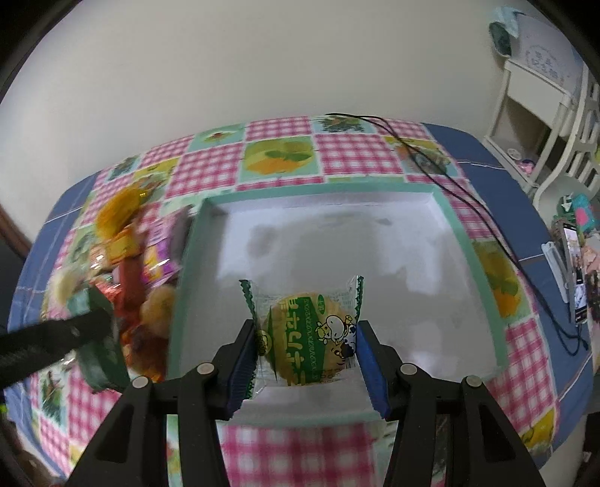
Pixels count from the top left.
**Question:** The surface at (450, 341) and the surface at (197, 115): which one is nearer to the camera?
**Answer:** surface at (450, 341)

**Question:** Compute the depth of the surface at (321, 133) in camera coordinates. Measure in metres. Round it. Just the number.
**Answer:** 0.36

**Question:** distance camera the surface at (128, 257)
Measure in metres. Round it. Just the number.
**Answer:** 0.20

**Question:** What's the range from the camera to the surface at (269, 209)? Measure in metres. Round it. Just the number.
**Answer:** 0.27

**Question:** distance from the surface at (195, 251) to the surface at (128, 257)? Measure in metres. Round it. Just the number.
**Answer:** 0.08

